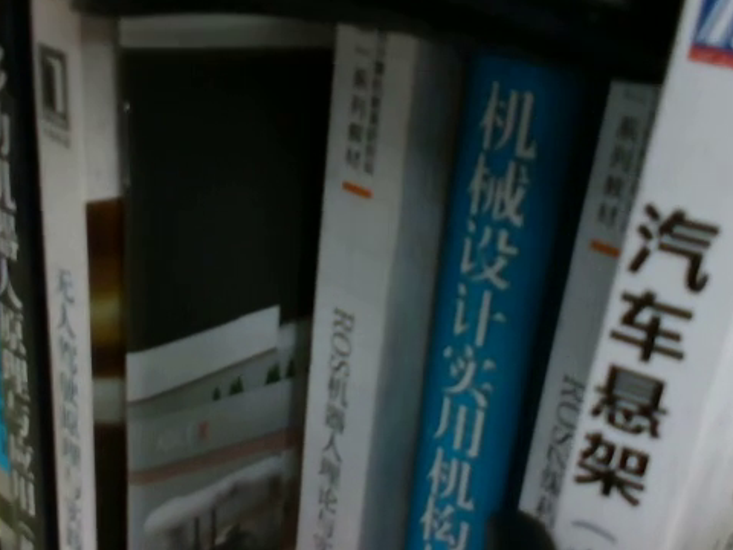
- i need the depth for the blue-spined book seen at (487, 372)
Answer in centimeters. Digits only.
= 15.7
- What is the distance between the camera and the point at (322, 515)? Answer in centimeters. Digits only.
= 18.4
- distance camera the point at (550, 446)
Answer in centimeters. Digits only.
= 15.7
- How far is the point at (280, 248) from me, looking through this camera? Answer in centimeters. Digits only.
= 16.8
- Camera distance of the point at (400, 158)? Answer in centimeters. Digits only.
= 14.4
